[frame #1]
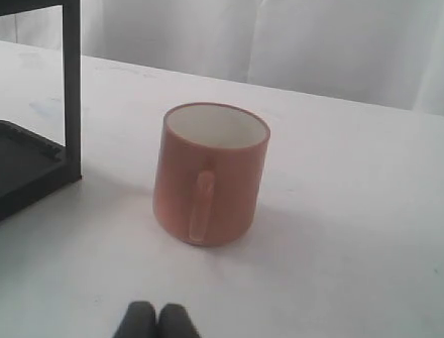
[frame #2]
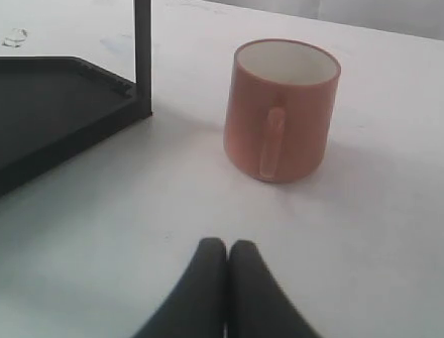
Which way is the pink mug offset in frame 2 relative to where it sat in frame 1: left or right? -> Right
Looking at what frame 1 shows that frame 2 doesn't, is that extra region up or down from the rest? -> Up
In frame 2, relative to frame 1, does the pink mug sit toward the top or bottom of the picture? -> Top
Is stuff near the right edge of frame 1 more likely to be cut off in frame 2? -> Yes
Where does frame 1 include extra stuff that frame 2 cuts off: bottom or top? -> Top
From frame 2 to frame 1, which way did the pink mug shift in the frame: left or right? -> Left
